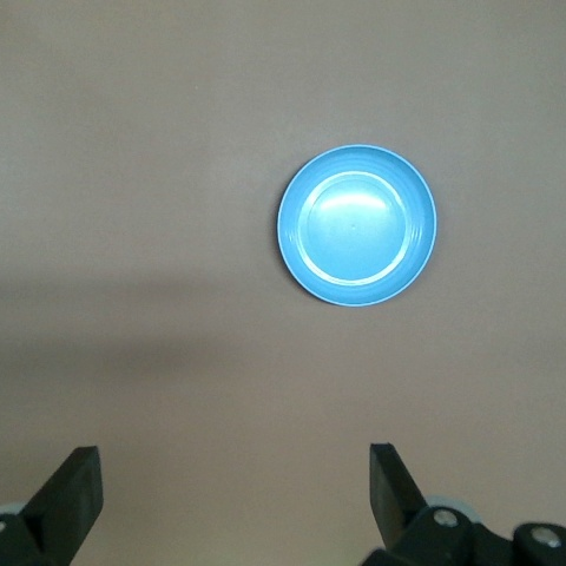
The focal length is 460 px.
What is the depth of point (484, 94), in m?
0.56
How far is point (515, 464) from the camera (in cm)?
63.3
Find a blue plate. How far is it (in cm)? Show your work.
Position in the image: (356, 218)
Edge pixels: (356, 145), (356, 305)
Size in pixels = 305 - 145 = 160 px
Actual size ≈ 19.5 cm
Distance from the camera = focal length * actual size / size in pixels = 460 * 19.5 / 160 = 56.1 cm
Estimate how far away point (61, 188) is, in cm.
55.8
